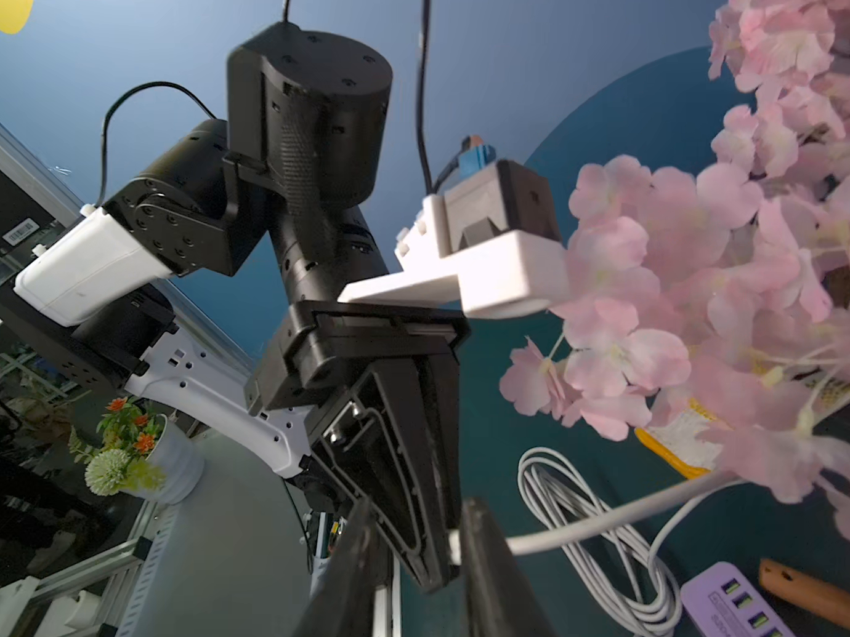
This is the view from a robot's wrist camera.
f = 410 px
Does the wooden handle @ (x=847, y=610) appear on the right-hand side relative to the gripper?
Yep
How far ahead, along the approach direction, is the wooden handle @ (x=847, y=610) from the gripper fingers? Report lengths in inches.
4.2 inches
